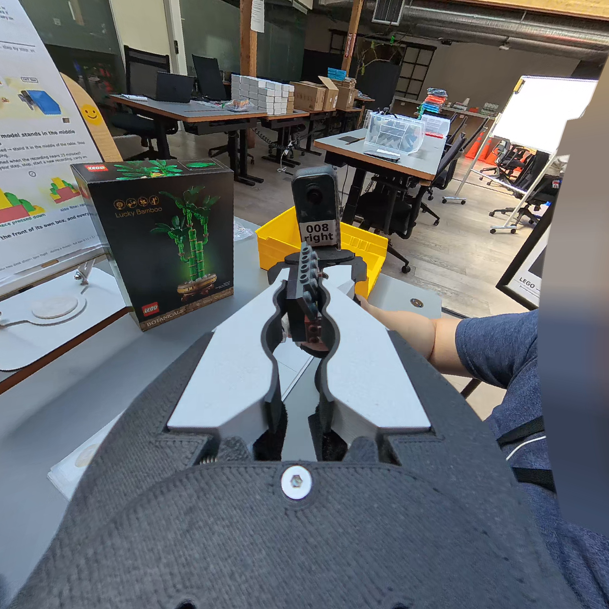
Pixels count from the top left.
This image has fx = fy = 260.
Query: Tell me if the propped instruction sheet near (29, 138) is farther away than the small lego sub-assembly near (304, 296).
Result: Yes
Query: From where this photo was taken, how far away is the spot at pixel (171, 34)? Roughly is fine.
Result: ~153in
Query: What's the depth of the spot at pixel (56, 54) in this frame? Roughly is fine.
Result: ~115in
